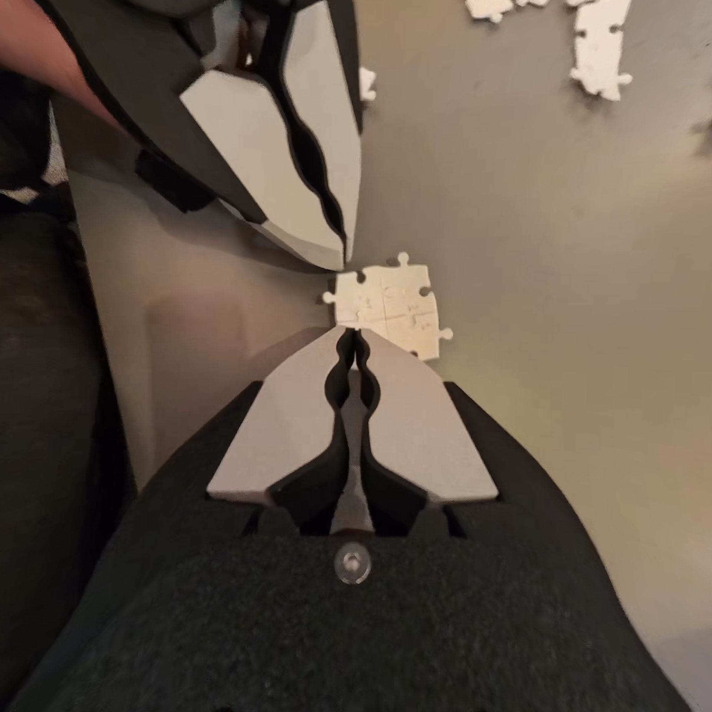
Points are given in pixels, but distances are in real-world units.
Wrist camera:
the spot at column 491, row 470–the spot at column 589, row 16 distance	269 mm.
the spot at column 323, row 683 distance from viewpoint	38 mm.
nearer of the spot at column 491, row 470 and the spot at column 568, row 244	The spot at column 491, row 470.
the spot at column 622, row 261 distance from viewpoint	171 mm.
distant one of the spot at column 632, row 317, the spot at column 8, row 22	The spot at column 632, row 317.
camera depth of the spot at column 589, row 16	174 mm.
the spot at column 622, row 261 ↔ the spot at column 8, row 22 distance	268 mm.
straight-line distance the spot at column 323, row 683 to the spot at column 568, row 244	212 mm.
